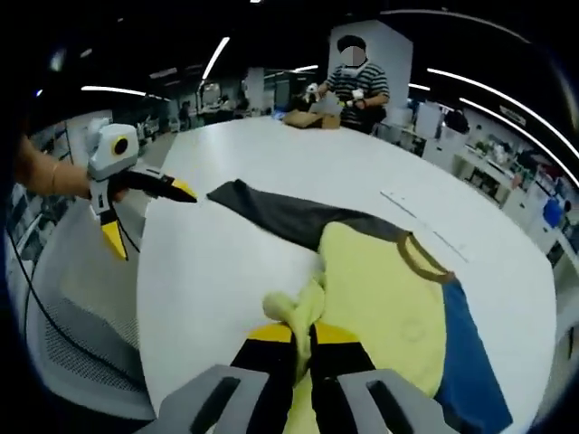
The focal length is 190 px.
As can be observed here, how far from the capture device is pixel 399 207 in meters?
0.414

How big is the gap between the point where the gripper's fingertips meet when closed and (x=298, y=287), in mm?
113

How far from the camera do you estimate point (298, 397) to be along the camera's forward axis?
136mm

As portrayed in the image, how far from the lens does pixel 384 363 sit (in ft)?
0.503

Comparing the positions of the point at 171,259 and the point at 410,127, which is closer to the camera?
the point at 171,259

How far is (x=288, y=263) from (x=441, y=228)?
0.362 metres

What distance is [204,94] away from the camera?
371.4 centimetres

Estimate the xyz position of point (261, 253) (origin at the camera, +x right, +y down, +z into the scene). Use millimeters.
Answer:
(-55, 32, 280)

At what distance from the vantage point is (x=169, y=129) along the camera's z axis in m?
3.840

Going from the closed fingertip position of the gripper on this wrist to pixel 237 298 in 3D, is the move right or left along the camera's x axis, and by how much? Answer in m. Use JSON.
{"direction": "left", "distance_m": 0.089}

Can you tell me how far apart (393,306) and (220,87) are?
5857 millimetres

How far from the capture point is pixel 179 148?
2.653ft

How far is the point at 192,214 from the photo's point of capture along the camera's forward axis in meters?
0.362

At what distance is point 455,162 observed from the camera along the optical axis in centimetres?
155.4

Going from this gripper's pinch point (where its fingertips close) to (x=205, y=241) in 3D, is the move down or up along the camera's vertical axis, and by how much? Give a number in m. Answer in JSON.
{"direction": "up", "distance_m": 0.038}

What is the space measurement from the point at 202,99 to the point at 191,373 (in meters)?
5.724

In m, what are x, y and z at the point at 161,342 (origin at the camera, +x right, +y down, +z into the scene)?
(-0.174, 0.140, 0.166)

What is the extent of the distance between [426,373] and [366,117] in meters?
1.465

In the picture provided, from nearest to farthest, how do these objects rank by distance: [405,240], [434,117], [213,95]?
1. [405,240]
2. [434,117]
3. [213,95]

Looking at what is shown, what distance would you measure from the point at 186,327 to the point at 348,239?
264 millimetres

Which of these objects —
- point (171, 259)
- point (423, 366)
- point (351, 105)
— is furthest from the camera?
point (351, 105)

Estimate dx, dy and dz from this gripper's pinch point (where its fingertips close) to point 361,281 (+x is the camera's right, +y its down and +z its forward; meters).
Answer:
(0.069, 0.009, 0.106)

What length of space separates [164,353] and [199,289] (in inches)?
4.14

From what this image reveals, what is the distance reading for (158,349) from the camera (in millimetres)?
157

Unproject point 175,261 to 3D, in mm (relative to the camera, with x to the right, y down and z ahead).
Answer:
(-204, 49, 266)

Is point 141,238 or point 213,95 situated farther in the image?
point 213,95

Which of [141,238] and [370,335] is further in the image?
[141,238]
